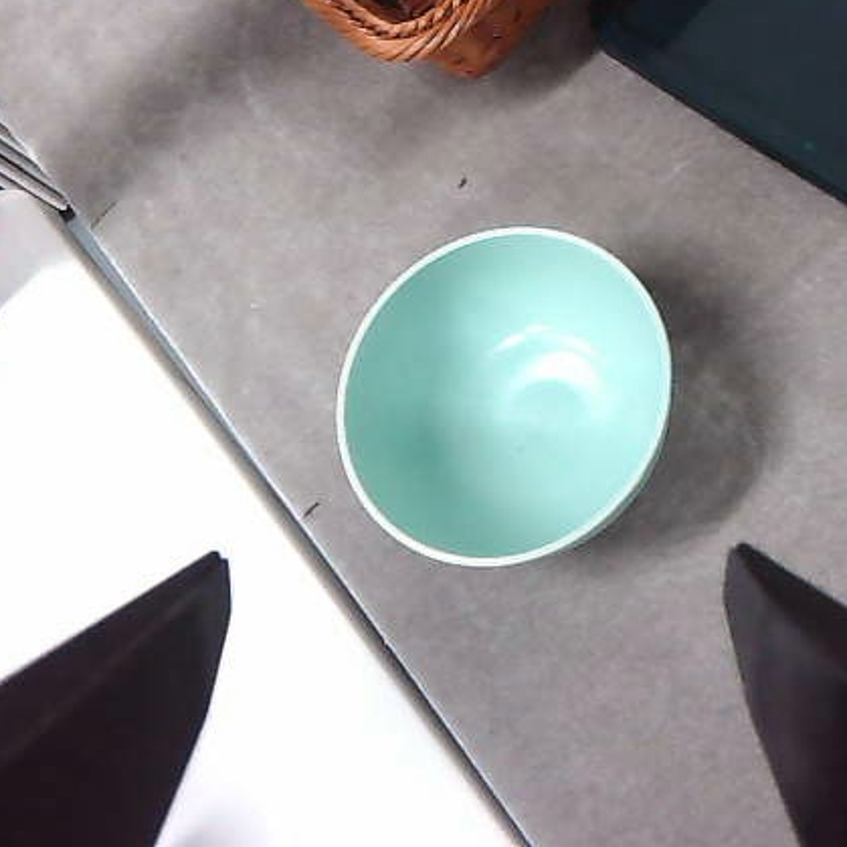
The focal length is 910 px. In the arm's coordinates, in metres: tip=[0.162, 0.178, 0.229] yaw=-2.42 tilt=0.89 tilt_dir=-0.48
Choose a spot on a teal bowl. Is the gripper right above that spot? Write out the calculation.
Teal bowl: pixel (506, 395)
Going straight down, the gripper lands at: (732, 703)
Error right in the picture ≈ -0.073 m
Error up in the picture ≈ 0.115 m
Picture right, in the arm's axes = (cos(yaw), sin(yaw)) = (cos(-2.42), sin(-2.42)) = (-0.751, -0.661)
Picture up, in the arm's axes = (-sin(yaw), cos(yaw)) = (0.661, -0.751)
Move = error right × picture right + error up × picture up = -0.073 × (-0.751, -0.661) + 0.115 × (0.661, -0.751) = (0.131, -0.038) m
Target = tip + move = (0.162, 0.178) + (0.131, -0.038) = (0.293, 0.140) m
Distance to move = √(0.131² + (-0.038)²) = 0.136 m
Lined up (within 0.02 m)? 0.136 ≥ 0.02, so no
